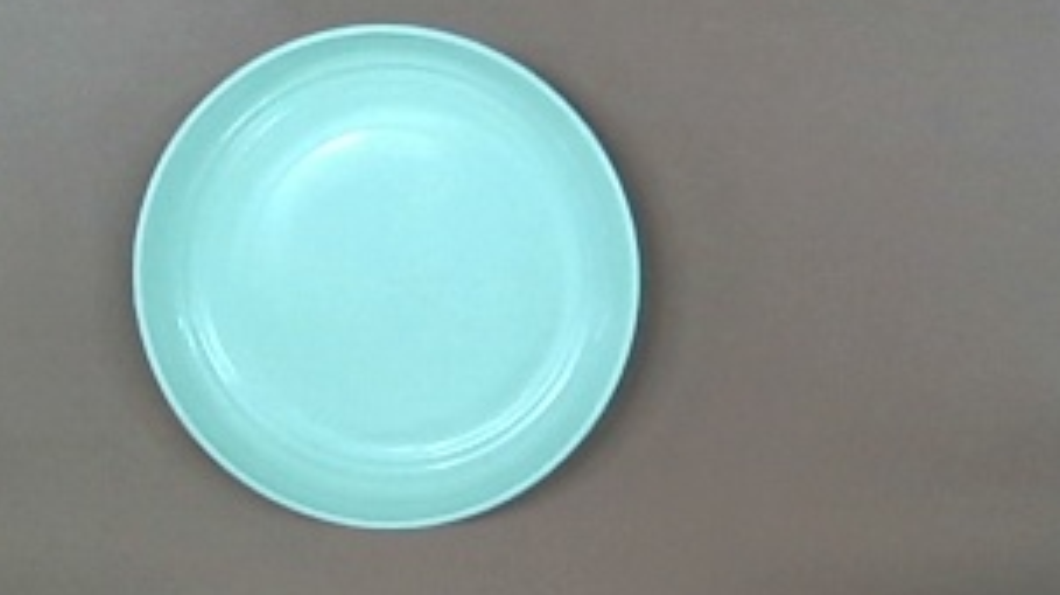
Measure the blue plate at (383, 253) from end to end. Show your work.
Actual size ≈ 19.8 cm
Edges: (134, 276), (638, 276)
Size in pixels = 638 − 134 = 504 px
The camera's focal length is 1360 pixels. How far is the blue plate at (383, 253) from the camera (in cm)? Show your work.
Distance from the camera = focal length × actual size / size in pixels = 1360 × 19.8 / 504 = 53.4 cm
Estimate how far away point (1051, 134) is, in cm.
54.1
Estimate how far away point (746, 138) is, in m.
0.544
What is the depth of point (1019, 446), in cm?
55.6
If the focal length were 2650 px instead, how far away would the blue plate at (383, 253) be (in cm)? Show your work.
Distance from the camera = focal length × actual size / size in pixels = 2650 × 19.8 / 504 = 104.1 cm
